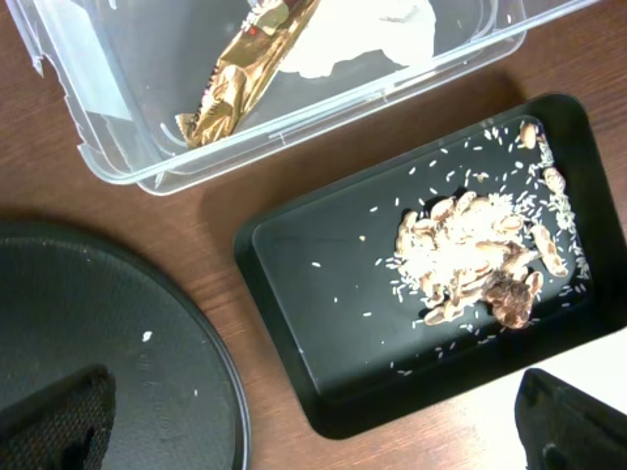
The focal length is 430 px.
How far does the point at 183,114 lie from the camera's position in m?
0.323

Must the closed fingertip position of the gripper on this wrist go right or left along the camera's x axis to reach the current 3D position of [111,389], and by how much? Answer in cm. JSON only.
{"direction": "left", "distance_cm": 4.5}

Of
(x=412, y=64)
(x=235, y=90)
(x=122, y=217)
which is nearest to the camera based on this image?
(x=235, y=90)

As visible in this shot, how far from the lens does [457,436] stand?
0.367 meters

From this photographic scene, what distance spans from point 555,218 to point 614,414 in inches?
12.28

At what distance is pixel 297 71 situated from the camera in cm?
31.3

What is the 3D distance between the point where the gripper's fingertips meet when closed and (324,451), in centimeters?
31.3

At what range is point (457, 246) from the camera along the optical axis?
0.341 m

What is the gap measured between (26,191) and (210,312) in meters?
0.177

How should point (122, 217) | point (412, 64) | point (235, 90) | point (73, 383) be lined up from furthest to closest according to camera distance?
point (122, 217), point (412, 64), point (235, 90), point (73, 383)

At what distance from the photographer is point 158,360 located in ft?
1.157

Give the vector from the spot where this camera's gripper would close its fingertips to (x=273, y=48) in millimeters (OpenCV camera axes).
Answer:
(-26, -160, 189)

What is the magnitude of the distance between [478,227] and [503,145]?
0.068 metres

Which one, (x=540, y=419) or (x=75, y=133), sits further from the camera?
(x=75, y=133)

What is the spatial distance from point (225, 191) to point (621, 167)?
320mm

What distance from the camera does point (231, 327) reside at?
353 mm

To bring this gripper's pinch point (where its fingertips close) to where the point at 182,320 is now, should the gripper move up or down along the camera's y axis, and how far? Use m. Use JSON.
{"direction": "down", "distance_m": 0.036}

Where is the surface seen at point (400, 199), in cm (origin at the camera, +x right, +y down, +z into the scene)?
(6.9, -2.9, 34.0)

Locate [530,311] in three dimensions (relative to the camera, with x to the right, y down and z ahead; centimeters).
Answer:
(17.1, 6.0, 33.2)

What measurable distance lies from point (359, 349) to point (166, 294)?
0.543ft

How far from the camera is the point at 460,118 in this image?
0.334m

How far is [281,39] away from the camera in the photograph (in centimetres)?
28.0

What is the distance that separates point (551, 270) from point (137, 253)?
1.113ft

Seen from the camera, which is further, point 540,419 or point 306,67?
point 306,67

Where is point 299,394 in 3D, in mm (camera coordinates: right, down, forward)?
(-11, 125, 331)

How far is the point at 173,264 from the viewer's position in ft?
1.135

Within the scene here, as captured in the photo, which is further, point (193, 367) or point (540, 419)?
point (193, 367)
